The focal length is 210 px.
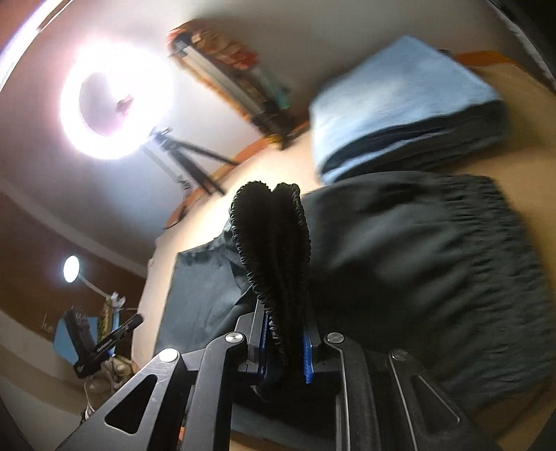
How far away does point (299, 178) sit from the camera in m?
0.300

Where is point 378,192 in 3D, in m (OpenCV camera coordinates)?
(0.076, -0.034, 0.144)

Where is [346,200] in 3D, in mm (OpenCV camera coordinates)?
(54, -29, 159)

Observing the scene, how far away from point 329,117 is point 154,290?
63.9cm

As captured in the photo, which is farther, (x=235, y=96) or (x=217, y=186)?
(x=217, y=186)

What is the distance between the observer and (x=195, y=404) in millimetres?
42

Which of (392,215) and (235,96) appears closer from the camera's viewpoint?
(392,215)

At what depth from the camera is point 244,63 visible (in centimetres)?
26.3

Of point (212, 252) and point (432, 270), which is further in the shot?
point (212, 252)

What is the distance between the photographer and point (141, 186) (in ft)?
2.029

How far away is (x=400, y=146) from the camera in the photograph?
15.8 centimetres

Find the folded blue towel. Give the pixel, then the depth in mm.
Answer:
(400, 104), 178 mm

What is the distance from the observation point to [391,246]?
120mm

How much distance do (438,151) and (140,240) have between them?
1.396m

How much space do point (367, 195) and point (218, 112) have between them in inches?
15.60

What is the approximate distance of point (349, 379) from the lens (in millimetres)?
52

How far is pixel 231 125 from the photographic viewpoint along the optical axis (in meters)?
0.423

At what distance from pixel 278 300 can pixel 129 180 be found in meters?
0.754
